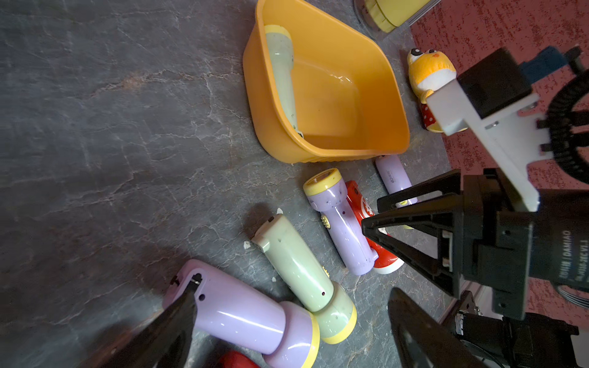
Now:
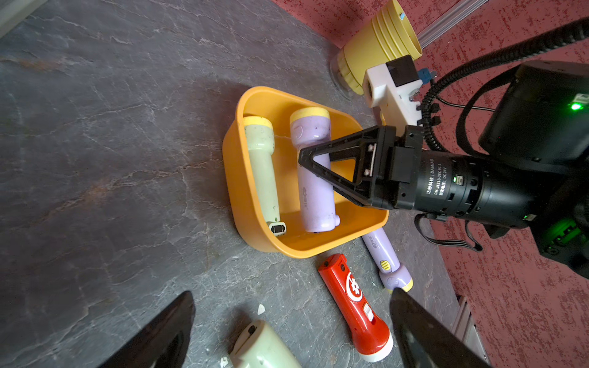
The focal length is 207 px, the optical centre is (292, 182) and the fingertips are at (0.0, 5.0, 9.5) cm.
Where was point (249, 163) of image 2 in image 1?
[270, 66]
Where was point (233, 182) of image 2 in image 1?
[253, 88]
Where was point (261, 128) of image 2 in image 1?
[281, 37]
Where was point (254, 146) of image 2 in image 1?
[274, 53]
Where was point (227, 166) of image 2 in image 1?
[248, 78]
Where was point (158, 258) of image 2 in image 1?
[188, 148]
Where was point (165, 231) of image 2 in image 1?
[193, 127]
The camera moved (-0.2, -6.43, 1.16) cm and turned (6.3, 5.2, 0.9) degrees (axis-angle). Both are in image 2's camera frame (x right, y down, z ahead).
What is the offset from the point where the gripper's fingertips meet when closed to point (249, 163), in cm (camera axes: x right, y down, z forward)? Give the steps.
Match in image 1: (270, 66)
Lens distortion: small, but non-square pixels can throw off triangulation
Estimated depth ≈ 17.3 cm
Right of the camera = (x - centre x) · depth / focal length = (249 - 292) · 17.3 / 207 = -3.6 cm
Down from the camera = (y - centre y) · depth / focal length = (163 - 182) · 17.3 / 207 = -1.6 cm
From the fingertips = (right, down, depth) - fingertips = (-3.6, -1.6, 17.3) - (0.0, 5.0, 9.5) = (-3.6, -6.6, 7.8) cm
Would the fingertips close on that exact spot? no
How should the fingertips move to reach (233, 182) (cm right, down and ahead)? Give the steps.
Match in image 1: (253, 88)
Lens distortion: small, but non-square pixels can throw off triangulation
Estimated depth ≈ 19.9 cm
Right of the camera = (x - centre x) · depth / focal length = (233 - 292) · 19.9 / 207 = -5.7 cm
Down from the camera = (y - centre y) · depth / focal length = (182 - 182) · 19.9 / 207 = 0.0 cm
From the fingertips = (right, down, depth) - fingertips = (-5.7, 0.0, 19.9) - (0.0, 5.0, 9.5) = (-5.7, -5.0, 10.4) cm
Would the fingertips close on that exact spot? no
